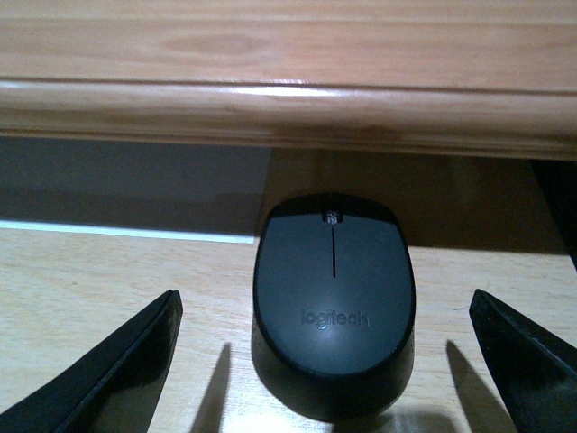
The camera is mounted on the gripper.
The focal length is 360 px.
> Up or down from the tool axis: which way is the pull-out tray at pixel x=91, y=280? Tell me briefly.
Go down.
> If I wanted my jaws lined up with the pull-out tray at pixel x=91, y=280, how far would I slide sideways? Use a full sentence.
In the left-right direction, the pull-out tray at pixel x=91, y=280 is displaced from the claw by 0.097 m left.
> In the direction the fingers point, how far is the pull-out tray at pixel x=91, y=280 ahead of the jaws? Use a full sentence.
To be level with the pull-out tray at pixel x=91, y=280, the gripper must still advance 0.050 m.
